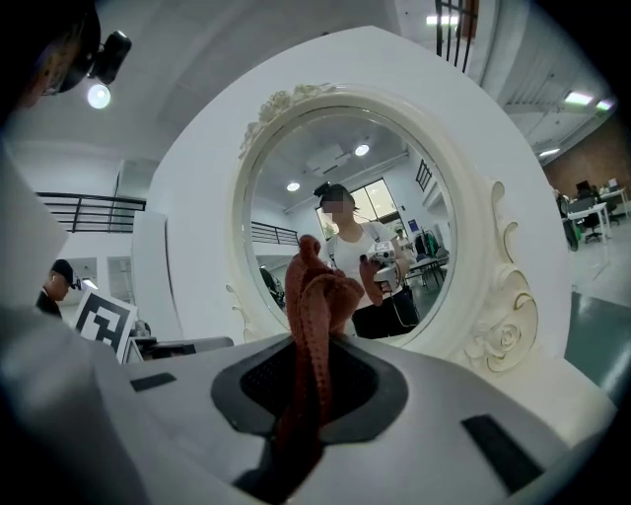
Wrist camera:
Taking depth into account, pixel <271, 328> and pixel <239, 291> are 0.125m apart.
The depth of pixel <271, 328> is 0.321m.
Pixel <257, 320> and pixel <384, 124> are 0.517m apart.
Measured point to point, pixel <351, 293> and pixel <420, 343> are 0.201m apart.
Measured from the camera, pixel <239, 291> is 0.349m away.
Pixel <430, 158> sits 0.188m from the camera.
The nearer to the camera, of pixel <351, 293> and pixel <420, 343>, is pixel <351, 293>.
